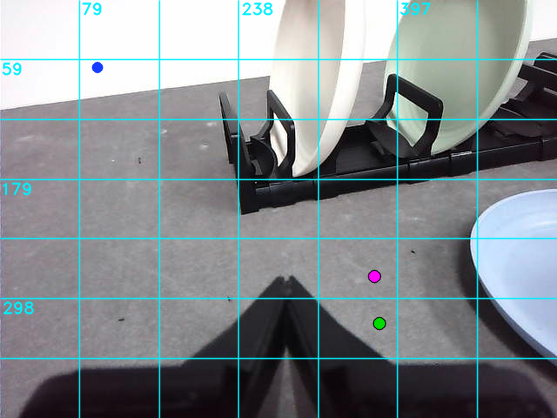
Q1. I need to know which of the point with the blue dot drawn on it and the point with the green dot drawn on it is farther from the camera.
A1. point with the blue dot drawn on it

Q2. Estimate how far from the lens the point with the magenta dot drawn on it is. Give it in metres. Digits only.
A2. 0.291

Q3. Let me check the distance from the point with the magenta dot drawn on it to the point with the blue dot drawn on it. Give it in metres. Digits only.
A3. 0.591

